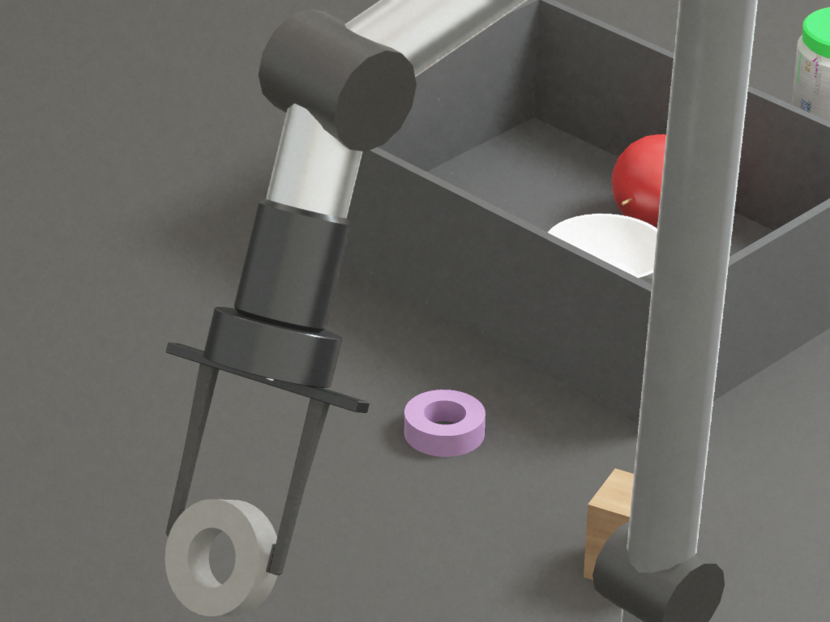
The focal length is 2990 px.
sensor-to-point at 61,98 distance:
2.68 meters.
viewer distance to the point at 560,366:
2.30 meters.
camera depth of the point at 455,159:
2.59 meters.
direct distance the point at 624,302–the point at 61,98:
0.68 meters.
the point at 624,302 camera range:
2.22 meters.
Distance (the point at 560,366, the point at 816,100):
0.37 meters.
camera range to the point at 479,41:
2.55 meters.
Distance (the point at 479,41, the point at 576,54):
0.09 meters.
